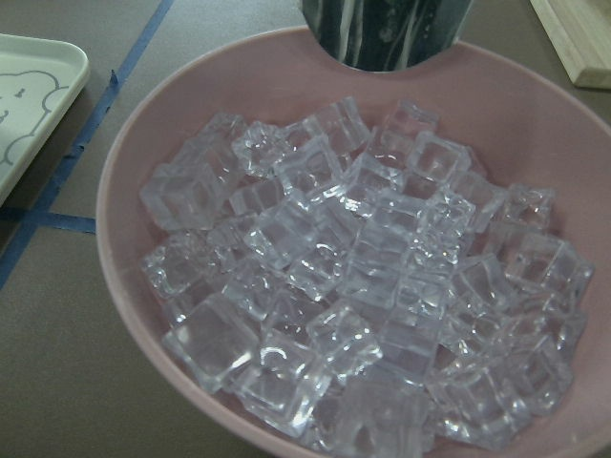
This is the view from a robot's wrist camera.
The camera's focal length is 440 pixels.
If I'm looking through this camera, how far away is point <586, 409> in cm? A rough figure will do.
Its depth is about 14 cm.
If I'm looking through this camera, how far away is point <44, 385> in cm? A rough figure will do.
Its depth is about 20 cm.
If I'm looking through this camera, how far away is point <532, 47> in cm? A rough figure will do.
Its depth is about 40 cm.
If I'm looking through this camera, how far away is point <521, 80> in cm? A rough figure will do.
Its depth is about 21 cm.
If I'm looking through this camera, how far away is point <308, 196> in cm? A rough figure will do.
Its depth is about 20 cm.
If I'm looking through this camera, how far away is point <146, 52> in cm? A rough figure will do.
Its depth is about 35 cm.
